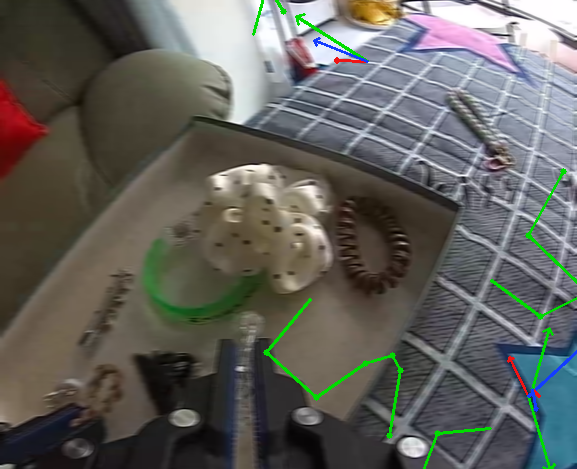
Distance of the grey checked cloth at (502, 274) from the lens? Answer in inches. about 6.9 inches
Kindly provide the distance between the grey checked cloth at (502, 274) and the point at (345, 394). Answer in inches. about 4.6 inches
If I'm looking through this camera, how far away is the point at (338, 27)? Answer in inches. about 64.0 inches
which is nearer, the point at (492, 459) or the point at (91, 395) the point at (492, 459)
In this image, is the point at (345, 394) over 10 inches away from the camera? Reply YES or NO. NO
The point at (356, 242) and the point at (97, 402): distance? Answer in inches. about 7.0 inches
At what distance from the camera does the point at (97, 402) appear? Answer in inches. about 6.3 inches
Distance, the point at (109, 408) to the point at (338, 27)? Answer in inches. about 77.0 inches
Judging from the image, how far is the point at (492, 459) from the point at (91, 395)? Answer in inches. about 8.9 inches
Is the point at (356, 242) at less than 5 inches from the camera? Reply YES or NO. NO
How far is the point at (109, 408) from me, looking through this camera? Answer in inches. about 6.4 inches
